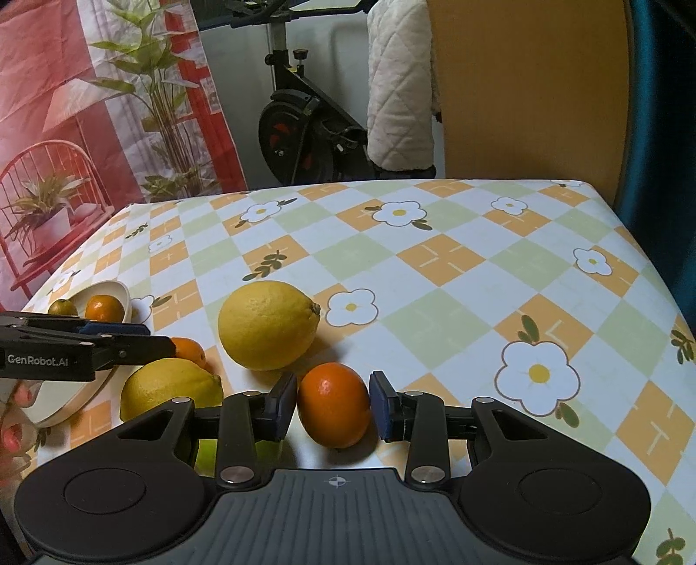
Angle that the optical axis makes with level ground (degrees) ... 39
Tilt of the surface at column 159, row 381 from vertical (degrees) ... 76
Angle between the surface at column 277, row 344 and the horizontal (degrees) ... 74
